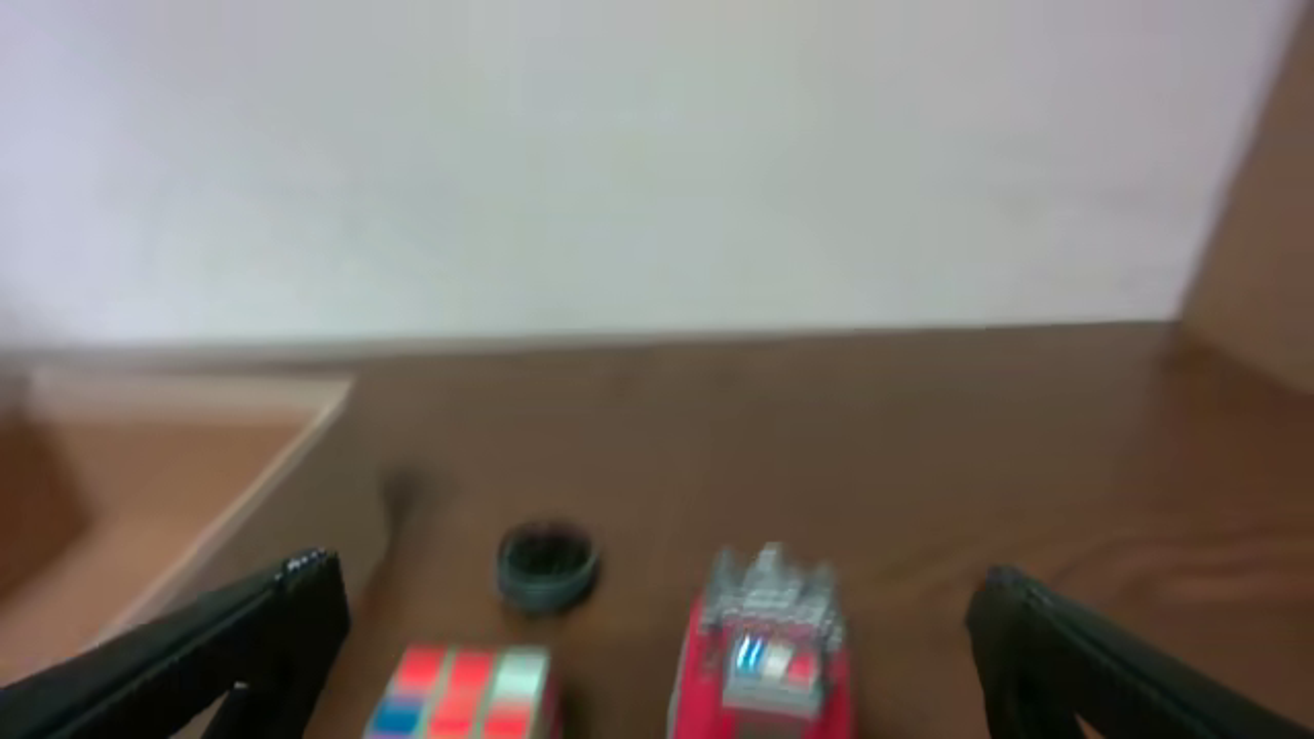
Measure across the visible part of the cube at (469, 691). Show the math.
Actual span ≈ 5.9 cm
Opposite edges: (384, 691), (553, 691)
Apparent span = 553 - 384 = 169 px
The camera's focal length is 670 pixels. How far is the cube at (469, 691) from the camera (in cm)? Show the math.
Depth = focal length * actual span / apparent span = 670 * 5.9 / 169 = 23.4 cm
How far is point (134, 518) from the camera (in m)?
0.39
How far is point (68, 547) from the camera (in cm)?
37.5
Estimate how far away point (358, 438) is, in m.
0.35
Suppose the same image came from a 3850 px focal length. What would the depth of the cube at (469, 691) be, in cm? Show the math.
Depth = focal length * actual span / apparent span = 3850 * 5.9 / 169 = 134.4 cm
